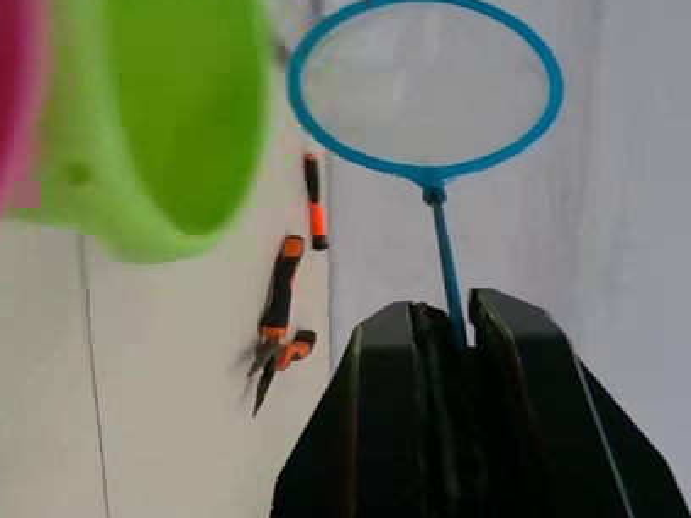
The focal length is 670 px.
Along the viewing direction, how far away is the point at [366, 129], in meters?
0.176 metres
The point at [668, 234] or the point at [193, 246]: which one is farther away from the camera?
The point at [668, 234]
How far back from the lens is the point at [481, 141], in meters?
0.174 metres
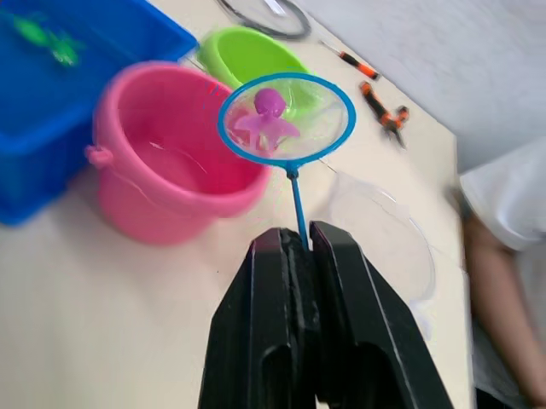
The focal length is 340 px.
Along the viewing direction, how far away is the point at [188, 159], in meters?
0.292 metres
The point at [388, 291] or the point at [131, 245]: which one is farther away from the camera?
The point at [131, 245]
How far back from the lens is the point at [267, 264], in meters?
0.070 metres
